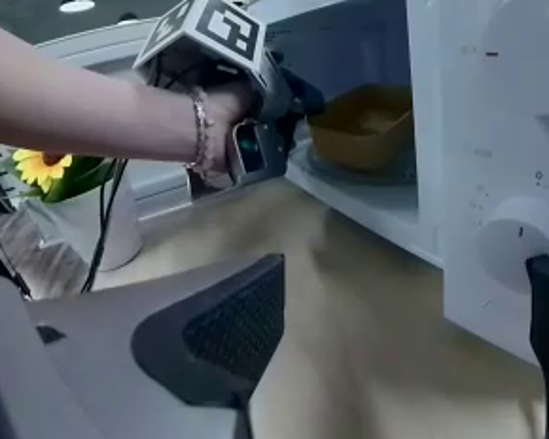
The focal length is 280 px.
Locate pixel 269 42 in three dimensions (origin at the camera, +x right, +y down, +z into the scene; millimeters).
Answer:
(-22, -233, 354)

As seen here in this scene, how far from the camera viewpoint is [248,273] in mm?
88

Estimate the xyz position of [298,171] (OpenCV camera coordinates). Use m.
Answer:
(0.028, -0.060, 0.373)

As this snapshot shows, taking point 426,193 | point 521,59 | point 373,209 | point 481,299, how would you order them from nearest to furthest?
point 521,59, point 481,299, point 426,193, point 373,209

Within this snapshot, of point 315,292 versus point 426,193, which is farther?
point 315,292

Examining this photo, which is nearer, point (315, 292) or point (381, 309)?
point (381, 309)

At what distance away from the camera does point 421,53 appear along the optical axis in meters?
0.125

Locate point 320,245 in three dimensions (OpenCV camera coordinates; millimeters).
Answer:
(46, 27, 303)

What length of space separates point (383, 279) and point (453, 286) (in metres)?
0.090

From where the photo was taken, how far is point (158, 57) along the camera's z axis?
0.217 meters

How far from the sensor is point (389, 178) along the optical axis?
278 mm

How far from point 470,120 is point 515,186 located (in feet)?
0.108

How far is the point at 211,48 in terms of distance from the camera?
19.5 centimetres

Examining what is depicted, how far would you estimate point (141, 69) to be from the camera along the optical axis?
232 mm

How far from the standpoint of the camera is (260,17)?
295mm

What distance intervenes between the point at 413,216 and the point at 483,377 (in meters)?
0.127

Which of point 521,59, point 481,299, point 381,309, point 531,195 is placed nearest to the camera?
point 521,59

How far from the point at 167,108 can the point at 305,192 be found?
0.745ft

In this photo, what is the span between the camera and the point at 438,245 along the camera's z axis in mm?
190

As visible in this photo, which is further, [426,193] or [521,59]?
[426,193]

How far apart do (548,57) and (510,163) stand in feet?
0.157

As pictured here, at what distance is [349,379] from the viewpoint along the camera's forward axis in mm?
184

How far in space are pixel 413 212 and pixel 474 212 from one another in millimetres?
114
